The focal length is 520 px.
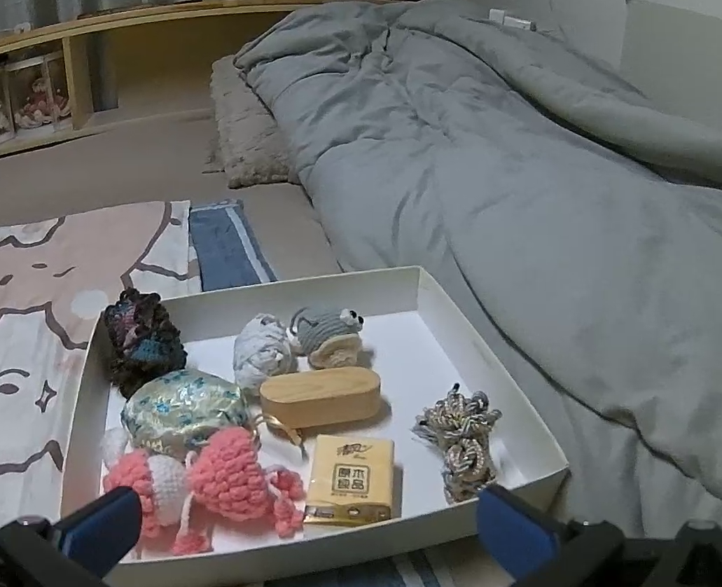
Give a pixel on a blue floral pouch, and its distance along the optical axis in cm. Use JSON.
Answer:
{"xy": [184, 412], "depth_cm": 35.4}

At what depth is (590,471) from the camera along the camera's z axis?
0.949 ft

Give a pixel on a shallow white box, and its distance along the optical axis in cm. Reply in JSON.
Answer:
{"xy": [485, 359], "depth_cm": 40.6}

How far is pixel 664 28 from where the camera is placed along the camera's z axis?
0.714 m

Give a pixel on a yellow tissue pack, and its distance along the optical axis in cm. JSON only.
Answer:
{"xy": [352, 482], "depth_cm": 31.1}

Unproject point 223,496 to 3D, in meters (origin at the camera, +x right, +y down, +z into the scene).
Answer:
(-0.082, 0.121, 0.288)

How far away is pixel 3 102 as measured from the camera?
1087 millimetres

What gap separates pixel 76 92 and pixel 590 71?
44.78 inches

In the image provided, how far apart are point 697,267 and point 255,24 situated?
1377 mm

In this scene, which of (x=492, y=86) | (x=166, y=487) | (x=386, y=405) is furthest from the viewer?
(x=492, y=86)

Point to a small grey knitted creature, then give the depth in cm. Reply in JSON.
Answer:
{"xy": [328, 331], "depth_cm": 42.5}

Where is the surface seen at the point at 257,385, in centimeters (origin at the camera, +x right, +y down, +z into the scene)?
(-8.0, 7.1, 39.3)

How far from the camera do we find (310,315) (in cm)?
43.5

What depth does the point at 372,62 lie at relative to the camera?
2.891 feet

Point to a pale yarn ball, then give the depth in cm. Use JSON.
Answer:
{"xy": [261, 356], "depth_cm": 39.8}

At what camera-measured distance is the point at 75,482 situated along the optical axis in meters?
0.289

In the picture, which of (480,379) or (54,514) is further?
(480,379)

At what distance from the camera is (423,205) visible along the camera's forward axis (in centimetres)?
57.3

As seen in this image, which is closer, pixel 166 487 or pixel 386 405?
pixel 166 487

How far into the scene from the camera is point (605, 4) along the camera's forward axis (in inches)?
33.08

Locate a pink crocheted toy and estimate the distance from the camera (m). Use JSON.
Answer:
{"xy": [205, 482], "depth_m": 0.291}

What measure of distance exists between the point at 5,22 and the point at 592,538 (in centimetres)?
173.8

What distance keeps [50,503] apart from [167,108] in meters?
1.220
